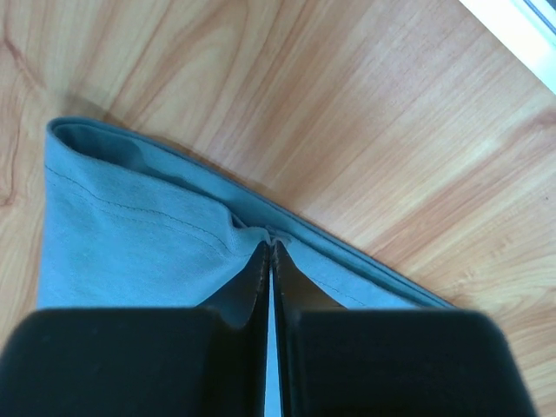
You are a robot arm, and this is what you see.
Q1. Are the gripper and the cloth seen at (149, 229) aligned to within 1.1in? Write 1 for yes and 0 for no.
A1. 0

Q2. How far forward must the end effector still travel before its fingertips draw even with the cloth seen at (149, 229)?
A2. 1.2cm.

